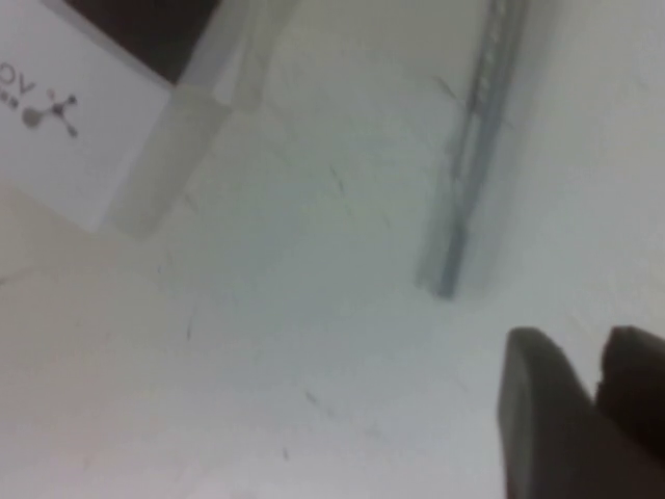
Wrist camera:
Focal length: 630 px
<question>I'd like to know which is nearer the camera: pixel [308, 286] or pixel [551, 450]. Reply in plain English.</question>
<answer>Looking at pixel [308, 286] and pixel [551, 450], the camera sits closer to pixel [551, 450].</answer>
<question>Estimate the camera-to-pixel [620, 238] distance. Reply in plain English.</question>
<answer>Measured from the camera, pixel [620, 238] is 0.194 metres away.</answer>
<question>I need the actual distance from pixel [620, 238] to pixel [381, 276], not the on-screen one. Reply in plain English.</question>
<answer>The estimated distance from pixel [381, 276] to pixel [620, 238] is 0.074 metres.</answer>
